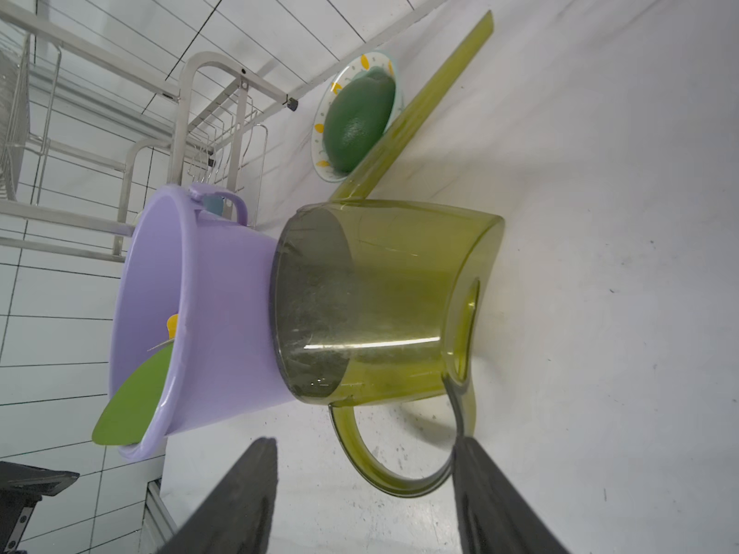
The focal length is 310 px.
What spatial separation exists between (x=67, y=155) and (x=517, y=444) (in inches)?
33.29

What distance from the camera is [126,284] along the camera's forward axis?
334 mm

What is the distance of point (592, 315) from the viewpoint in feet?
0.66

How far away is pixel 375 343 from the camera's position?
0.664 feet

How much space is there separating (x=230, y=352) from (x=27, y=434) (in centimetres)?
63.7

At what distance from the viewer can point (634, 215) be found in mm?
195

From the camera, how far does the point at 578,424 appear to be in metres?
0.20

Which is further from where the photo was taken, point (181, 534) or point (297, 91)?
point (297, 91)

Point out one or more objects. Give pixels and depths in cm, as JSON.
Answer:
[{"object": "bright green blade", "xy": [135, 403], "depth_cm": 24.0}, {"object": "olive watering can", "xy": [388, 297], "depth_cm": 20.1}]

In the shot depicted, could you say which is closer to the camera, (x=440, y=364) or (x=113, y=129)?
(x=440, y=364)

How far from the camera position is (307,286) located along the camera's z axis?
0.757ft

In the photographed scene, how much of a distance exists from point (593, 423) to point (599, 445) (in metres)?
0.01

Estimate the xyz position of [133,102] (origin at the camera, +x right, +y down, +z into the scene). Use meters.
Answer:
(-0.485, -0.334, 0.629)

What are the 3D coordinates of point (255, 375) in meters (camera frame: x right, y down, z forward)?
(-0.090, 0.072, 0.243)

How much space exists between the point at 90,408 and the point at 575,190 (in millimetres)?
851

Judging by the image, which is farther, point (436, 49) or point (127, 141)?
point (127, 141)

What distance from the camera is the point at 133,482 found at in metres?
0.65

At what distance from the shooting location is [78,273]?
595 millimetres
